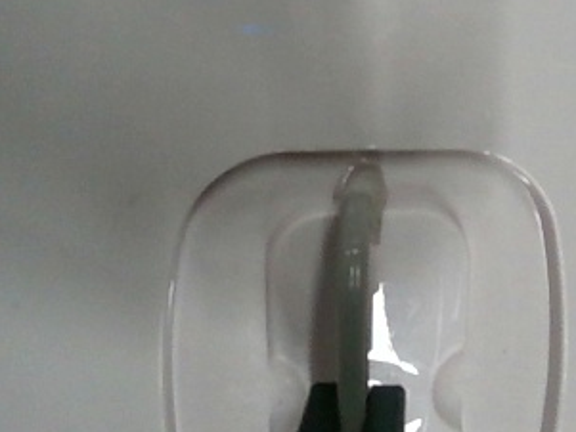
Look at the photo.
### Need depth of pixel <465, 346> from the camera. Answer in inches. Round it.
7

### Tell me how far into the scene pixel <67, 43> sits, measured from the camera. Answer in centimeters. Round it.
17

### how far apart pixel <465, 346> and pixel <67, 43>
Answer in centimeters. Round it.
12

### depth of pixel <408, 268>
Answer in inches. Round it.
7

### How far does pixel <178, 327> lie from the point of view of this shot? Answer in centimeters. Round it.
19

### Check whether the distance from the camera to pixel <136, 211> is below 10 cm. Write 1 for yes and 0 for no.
0

